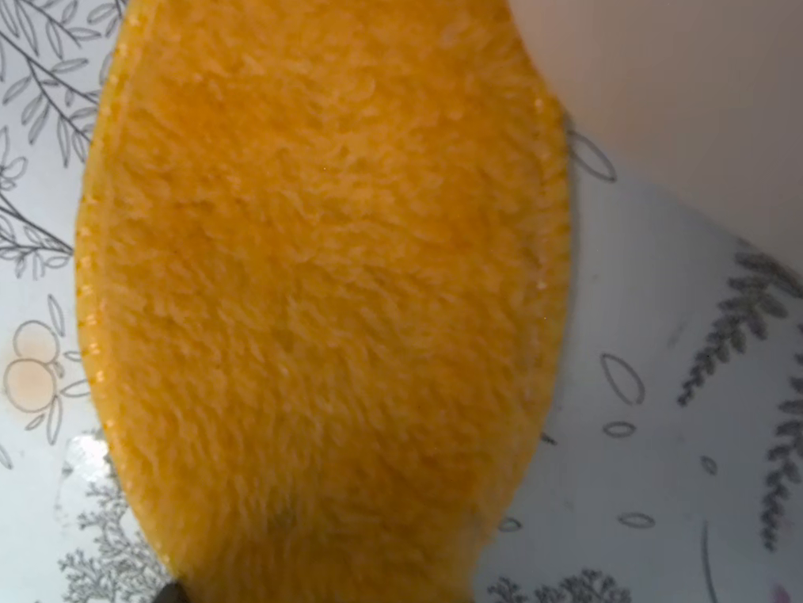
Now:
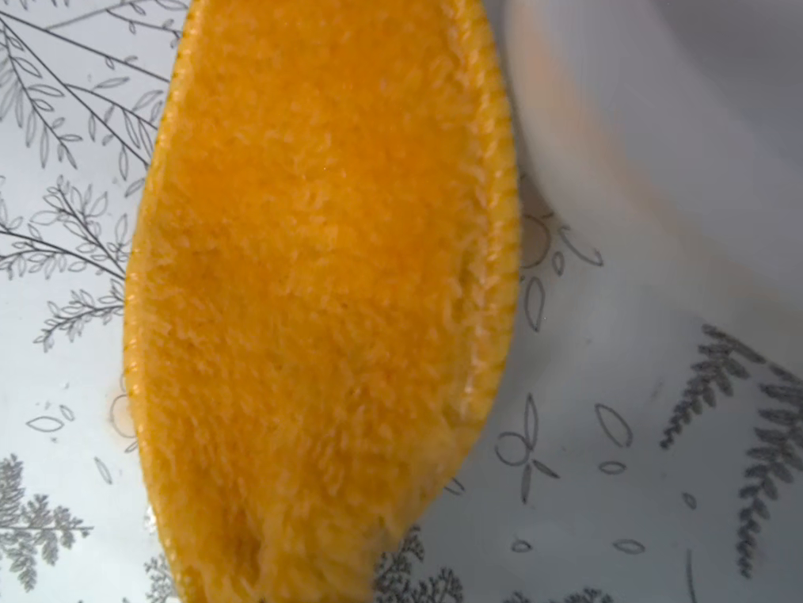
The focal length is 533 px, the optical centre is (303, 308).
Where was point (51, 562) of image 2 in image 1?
out of view
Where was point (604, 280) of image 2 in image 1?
[616, 198]
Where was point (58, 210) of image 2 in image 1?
out of view
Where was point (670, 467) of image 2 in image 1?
[687, 427]
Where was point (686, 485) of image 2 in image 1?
[706, 447]
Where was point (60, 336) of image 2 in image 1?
out of view
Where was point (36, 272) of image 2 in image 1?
out of view
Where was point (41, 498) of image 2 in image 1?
out of view
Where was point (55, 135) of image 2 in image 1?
out of view
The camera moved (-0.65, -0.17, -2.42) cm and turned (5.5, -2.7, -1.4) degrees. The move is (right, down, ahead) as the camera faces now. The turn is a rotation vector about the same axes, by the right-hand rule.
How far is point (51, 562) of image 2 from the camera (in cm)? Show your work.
In image 1: out of view, so can't triangulate
Depth by eye ≈ 12.7 cm
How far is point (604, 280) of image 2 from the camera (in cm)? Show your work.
In image 1: (616, 198)
Lens distortion: small
Corrected for the turn = (616, 198) rotated by (-5.5, 2.7, 1.4) degrees = (648, 256)
Parallax in x = 648 − 604 = 44 px
Pixels from centre = 648 − 303 = 345 px
Depth = (focal length × move right − pixels from centre × move ahead) ÷ parallax = (533 × (-0.65) − 345 × (-2.42)) ÷ 44 = (-346.45 − (-834.9)) ÷ 44 = 488.45 ÷ 44 = 11.1 cm
